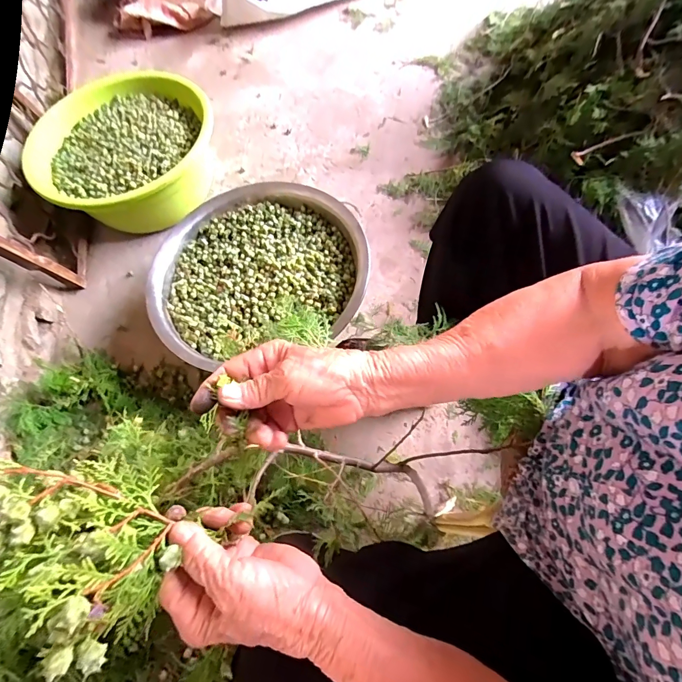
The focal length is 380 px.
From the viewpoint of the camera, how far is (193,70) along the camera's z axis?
4.124 ft

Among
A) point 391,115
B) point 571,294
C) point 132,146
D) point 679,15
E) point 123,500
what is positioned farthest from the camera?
point 391,115

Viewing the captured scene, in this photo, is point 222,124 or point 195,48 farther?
point 195,48

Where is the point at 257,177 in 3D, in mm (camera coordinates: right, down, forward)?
(-232, -450, 1047)

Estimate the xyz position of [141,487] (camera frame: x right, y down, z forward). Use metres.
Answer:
(-0.135, 0.099, 0.257)

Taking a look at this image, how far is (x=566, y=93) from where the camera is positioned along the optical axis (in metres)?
0.780

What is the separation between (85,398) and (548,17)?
4.668ft

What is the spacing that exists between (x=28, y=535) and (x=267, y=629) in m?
0.146

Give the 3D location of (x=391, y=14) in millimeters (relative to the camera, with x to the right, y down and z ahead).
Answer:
(164, -1064, 1237)

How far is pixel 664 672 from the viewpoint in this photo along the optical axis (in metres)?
0.200

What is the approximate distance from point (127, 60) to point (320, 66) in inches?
26.29

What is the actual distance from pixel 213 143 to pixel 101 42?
0.693 meters

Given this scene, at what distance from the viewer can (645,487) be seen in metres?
0.239

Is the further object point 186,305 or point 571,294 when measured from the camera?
point 186,305

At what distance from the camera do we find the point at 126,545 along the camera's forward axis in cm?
21.9

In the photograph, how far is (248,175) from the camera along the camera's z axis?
1047 mm

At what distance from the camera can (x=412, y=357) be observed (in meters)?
0.285

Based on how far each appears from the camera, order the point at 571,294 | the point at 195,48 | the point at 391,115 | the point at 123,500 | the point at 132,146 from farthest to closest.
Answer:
the point at 195,48
the point at 391,115
the point at 132,146
the point at 571,294
the point at 123,500

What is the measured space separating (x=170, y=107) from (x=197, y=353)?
2.268 feet

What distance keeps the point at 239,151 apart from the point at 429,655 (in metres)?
1.173

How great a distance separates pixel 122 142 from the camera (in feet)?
2.988

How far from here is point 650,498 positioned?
0.234 metres

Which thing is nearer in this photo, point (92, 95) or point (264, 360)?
point (264, 360)
